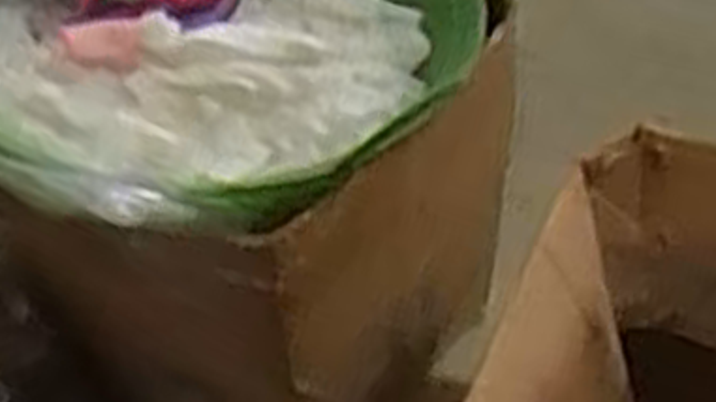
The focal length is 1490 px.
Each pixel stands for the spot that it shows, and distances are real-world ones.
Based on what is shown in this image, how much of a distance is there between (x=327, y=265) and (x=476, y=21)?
22.4 centimetres

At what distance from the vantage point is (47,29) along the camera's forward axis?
3.413 ft

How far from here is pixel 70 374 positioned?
1102 millimetres

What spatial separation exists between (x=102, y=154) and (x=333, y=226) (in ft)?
0.52

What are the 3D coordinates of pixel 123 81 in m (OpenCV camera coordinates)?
(-0.156, -0.079, 0.980)

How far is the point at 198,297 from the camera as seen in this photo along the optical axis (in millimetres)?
915

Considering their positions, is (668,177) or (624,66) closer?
(668,177)

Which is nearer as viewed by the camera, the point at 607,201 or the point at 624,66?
the point at 607,201

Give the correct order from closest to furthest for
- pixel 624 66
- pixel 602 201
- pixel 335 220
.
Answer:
1. pixel 335 220
2. pixel 602 201
3. pixel 624 66

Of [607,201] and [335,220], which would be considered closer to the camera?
[335,220]

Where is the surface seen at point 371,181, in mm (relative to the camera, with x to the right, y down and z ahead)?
(8, -11, 868)

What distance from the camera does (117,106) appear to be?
96.0 centimetres

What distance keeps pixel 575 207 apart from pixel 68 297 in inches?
14.00

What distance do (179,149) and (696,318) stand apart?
358mm

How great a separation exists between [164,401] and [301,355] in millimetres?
177

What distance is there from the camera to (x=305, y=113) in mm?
947

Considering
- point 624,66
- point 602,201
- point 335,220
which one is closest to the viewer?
point 335,220

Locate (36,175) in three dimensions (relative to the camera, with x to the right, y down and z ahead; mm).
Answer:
(-182, -14, 833)

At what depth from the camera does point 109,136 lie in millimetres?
932

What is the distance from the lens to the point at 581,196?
0.93 m

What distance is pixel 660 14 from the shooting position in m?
1.49

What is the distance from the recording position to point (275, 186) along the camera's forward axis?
895 millimetres

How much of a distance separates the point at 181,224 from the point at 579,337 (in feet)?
0.82
